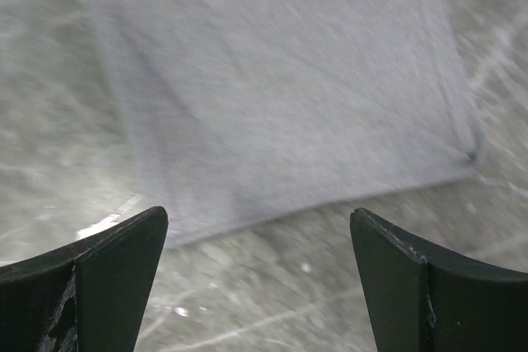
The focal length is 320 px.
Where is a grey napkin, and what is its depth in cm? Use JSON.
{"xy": [295, 104], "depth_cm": 23.3}
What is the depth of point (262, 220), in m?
0.232
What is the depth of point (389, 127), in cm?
23.7
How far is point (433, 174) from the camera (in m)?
0.237
